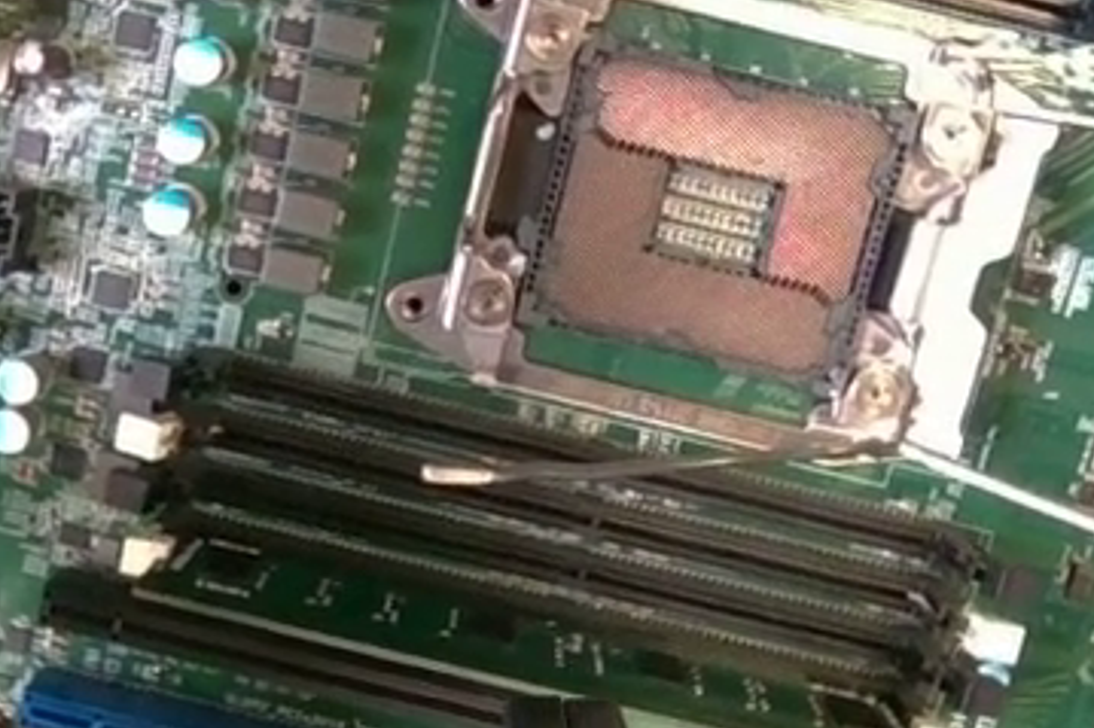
If each half of the frame held a separate inventory, which half's inventory, left or right, would contain the CPU socket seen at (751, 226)? -> right
For a grab at the centre of this view, which way would the grab be too far relative to the CPU socket, right or left? -> left
